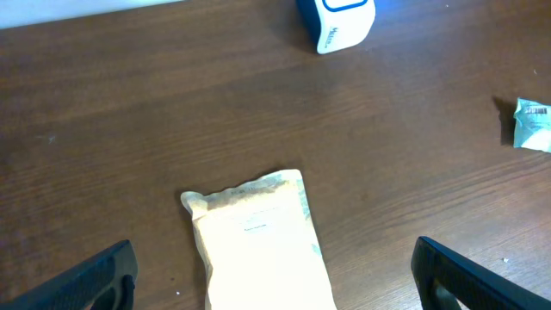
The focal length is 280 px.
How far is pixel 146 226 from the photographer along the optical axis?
0.330 m

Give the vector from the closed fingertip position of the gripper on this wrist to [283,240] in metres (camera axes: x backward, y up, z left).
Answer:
(-0.237, -0.068, -0.010)

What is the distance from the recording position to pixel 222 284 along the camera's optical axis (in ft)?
1.006

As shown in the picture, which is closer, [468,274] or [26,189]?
[468,274]

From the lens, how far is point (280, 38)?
0.429m

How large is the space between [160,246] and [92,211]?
0.090 metres

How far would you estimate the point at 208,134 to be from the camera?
0.372 m

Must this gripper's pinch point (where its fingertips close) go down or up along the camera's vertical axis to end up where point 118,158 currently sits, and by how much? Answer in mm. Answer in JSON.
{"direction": "up", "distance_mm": 30}

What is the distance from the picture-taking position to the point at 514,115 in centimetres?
44.1

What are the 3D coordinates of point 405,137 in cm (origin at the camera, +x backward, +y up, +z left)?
(-41.7, 2.7, -19.4)

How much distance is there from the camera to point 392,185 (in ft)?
1.288

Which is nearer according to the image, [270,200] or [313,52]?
[270,200]

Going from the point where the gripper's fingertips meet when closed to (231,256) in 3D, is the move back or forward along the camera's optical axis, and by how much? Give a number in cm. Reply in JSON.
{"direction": "forward", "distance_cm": 22.0}

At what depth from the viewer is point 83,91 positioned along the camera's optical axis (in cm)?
36.1

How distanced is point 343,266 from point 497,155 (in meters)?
0.306

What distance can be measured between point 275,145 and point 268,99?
0.224 ft

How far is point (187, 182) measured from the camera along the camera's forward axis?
0.351 m

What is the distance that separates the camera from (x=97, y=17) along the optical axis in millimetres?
392

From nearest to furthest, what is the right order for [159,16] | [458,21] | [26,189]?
[26,189], [159,16], [458,21]

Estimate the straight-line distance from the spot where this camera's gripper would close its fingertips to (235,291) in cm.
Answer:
24.7

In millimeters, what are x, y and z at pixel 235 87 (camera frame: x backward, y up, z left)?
(-396, 96, 58)

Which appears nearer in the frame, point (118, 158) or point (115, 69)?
point (118, 158)

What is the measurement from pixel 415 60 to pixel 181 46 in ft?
1.218

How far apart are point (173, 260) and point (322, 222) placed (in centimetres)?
18.8

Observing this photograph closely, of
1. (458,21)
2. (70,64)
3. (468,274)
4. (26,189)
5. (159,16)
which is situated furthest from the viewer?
(458,21)

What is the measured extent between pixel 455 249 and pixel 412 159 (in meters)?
0.134

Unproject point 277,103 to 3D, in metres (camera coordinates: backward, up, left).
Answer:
(-0.399, 0.074, -0.002)
